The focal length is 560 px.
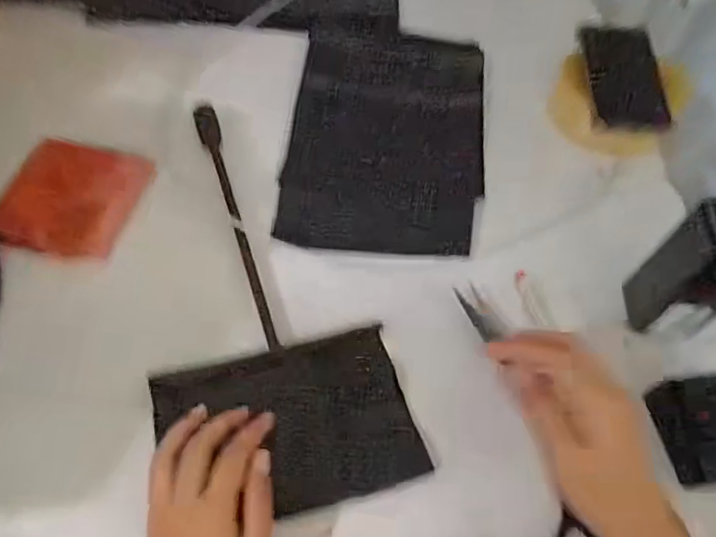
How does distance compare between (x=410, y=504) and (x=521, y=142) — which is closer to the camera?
(x=410, y=504)

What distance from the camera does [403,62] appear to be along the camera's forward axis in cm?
64.0

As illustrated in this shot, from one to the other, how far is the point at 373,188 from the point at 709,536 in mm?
386

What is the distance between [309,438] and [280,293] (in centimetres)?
12.8

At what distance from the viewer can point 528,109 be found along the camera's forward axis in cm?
63.0

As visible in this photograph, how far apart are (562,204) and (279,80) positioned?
330 millimetres

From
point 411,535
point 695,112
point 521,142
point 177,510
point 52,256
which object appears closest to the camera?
point 177,510

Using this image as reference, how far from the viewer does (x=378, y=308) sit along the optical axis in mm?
477

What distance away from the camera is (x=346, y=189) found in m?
0.544

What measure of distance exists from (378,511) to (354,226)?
0.818 ft

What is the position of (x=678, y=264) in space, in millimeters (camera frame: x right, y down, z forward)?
(244, -3, 432)

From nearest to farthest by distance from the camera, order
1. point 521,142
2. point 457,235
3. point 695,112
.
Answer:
point 457,235 → point 521,142 → point 695,112

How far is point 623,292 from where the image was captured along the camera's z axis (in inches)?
19.74

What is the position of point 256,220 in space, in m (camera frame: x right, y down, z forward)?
(-0.095, -0.045, 0.513)

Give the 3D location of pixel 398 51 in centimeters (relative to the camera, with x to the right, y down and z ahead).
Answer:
(4.6, -25.3, 64.9)

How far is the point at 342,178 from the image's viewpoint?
0.550 m

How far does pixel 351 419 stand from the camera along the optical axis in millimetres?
425

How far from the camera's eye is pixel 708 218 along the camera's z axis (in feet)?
1.331

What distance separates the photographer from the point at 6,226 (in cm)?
47.5

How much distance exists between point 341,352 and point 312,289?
0.063 m

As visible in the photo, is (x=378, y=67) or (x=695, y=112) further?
(x=695, y=112)

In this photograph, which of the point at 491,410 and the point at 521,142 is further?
the point at 521,142

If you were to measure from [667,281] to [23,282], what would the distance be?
1.691ft
